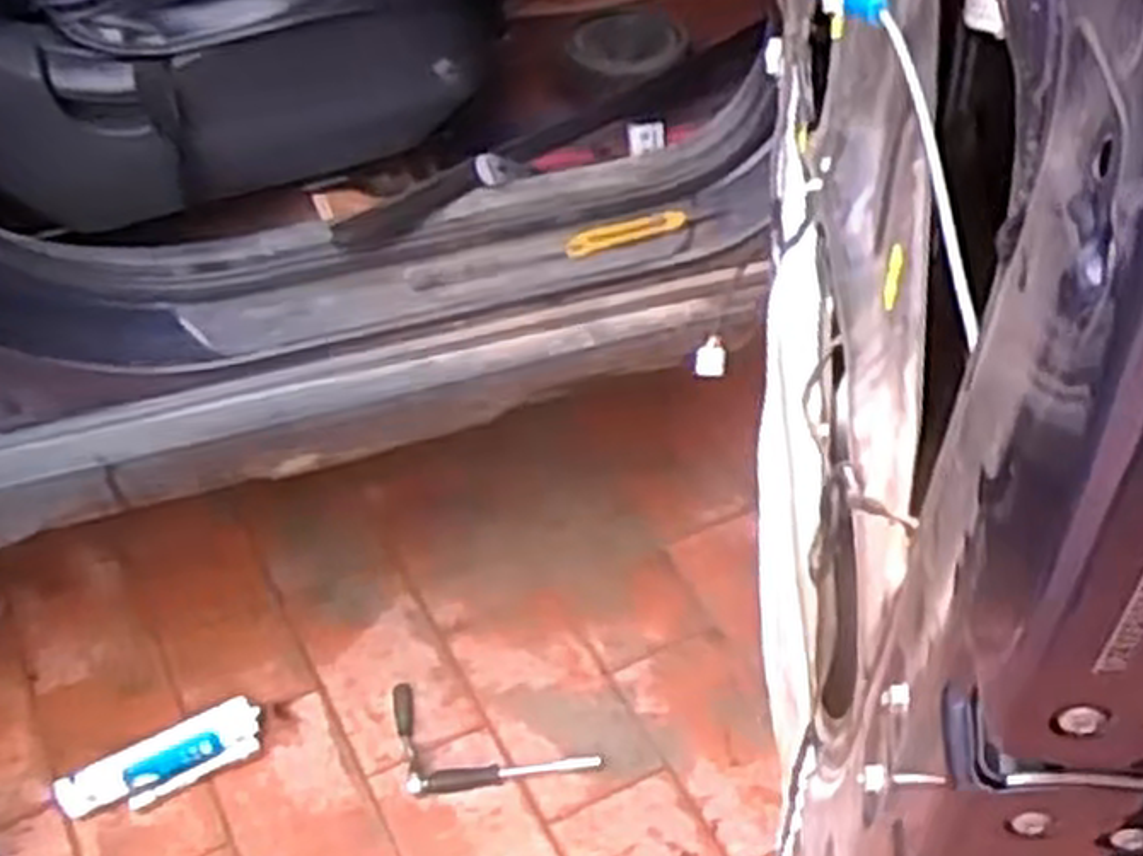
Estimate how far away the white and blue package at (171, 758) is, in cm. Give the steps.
Opposite edges: (61, 812), (263, 717)
Real size ≈ 25.2 cm
Size in pixels = √((263 − 61)² + (812 − 717)²) = 223 px
Focal length ≈ 1280 px
Depth = focal length × real size / size in pixels = 1280 × 25.2 / 223 = 144.6 cm
